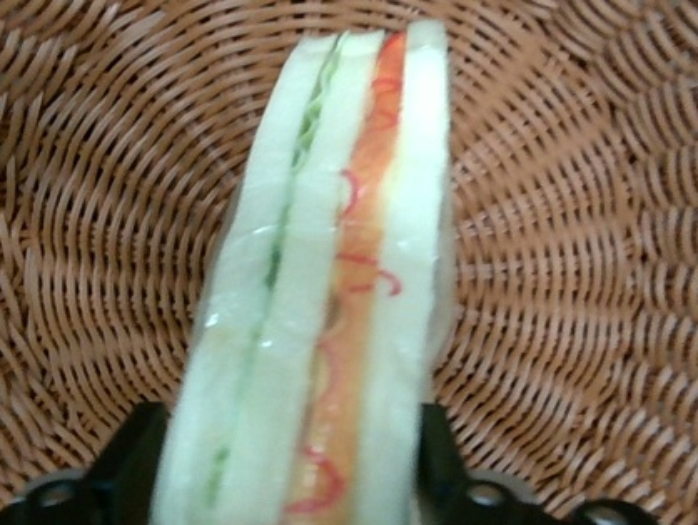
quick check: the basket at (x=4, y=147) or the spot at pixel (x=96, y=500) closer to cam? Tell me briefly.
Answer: That's the spot at pixel (x=96, y=500).
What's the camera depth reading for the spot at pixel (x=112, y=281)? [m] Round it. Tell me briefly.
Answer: Roughly 0.23 m from the viewpoint.
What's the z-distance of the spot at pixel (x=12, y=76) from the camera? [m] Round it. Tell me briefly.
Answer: About 0.20 m.
